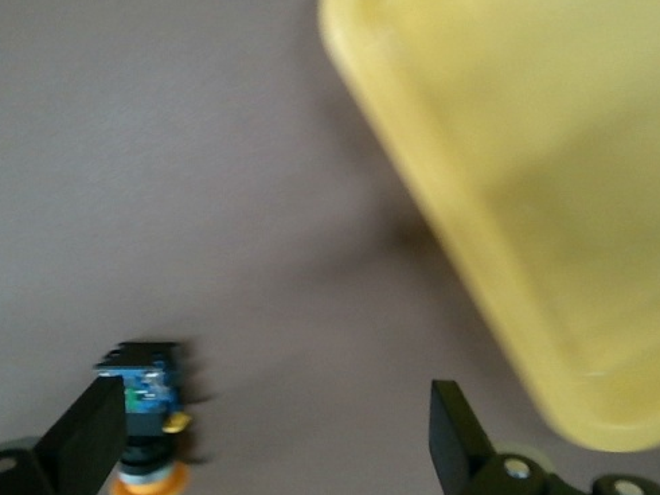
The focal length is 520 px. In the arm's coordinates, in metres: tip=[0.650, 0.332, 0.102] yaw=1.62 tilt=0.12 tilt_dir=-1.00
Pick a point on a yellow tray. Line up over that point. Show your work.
Yellow tray: at (532, 34)
Where the gripper would land: (314, 282)
Offset right in the picture: about 0.100 m
Offset up in the picture: about 0.120 m
Picture right, in the arm's axes = (cos(yaw), sin(yaw)) = (cos(1.62), sin(1.62)) = (-0.049, 0.999)
Picture up, in the arm's axes = (-sin(yaw), cos(yaw)) = (-0.999, -0.049)
Move = offset right * picture right + offset up * picture up = 0.100 * (-0.049, 0.999) + 0.120 * (-0.999, -0.049) = (-0.125, 0.094) m
New position = tip + move = (0.650, 0.332) + (-0.125, 0.094) = (0.525, 0.426) m
Length of the move = sqrt((-0.125)^2 + 0.094^2) = 0.156 m
Lined up to begin with (within 0.02 m)? 0.156 >= 0.02, so no
